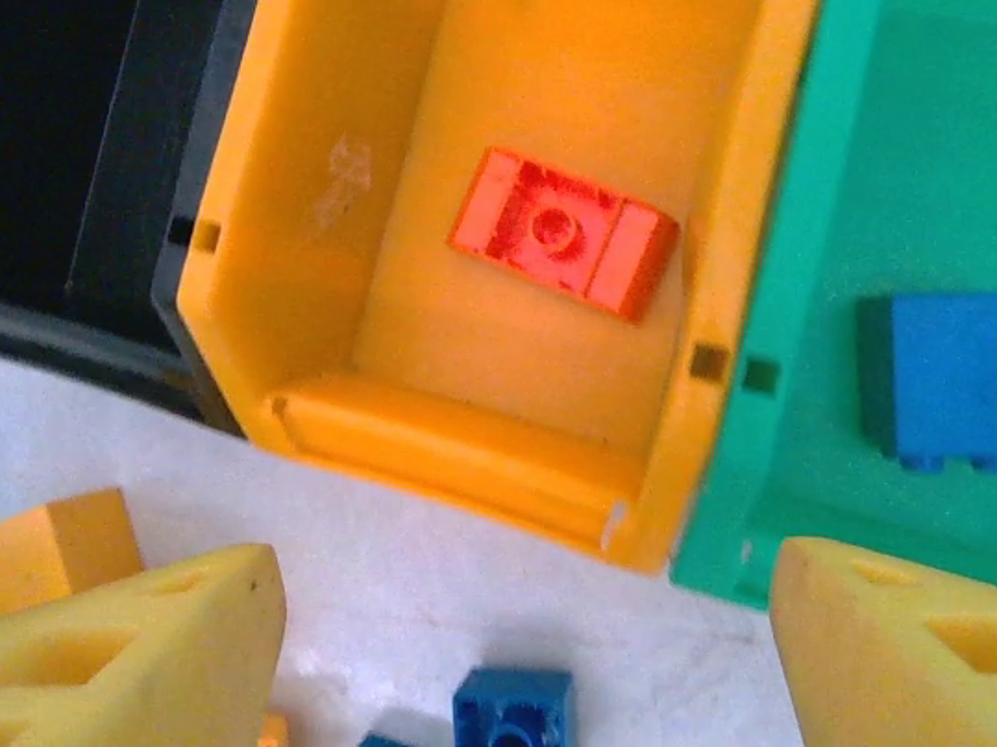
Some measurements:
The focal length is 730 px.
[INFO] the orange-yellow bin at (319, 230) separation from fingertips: 13 centimeters
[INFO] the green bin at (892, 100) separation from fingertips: 18 centimeters
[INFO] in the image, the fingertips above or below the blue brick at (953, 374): below
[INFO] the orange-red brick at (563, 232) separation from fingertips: 13 centimeters
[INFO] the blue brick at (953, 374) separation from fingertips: 13 centimeters
